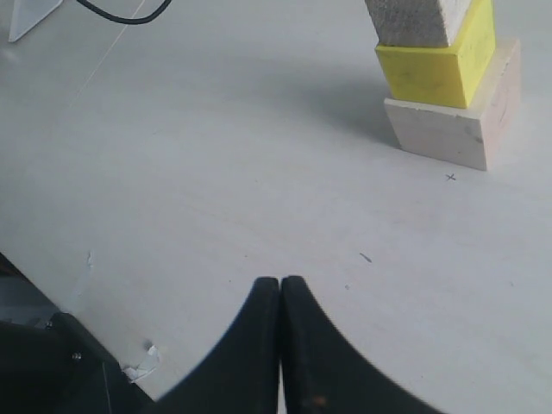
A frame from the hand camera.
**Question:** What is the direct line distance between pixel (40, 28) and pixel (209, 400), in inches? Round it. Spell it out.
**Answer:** forty-seven inches

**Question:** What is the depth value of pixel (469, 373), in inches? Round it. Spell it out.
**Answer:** thirteen inches

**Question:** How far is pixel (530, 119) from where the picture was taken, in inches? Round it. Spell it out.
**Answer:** fifteen inches

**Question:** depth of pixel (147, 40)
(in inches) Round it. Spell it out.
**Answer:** thirty inches

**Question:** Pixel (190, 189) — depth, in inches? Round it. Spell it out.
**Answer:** twenty-two inches

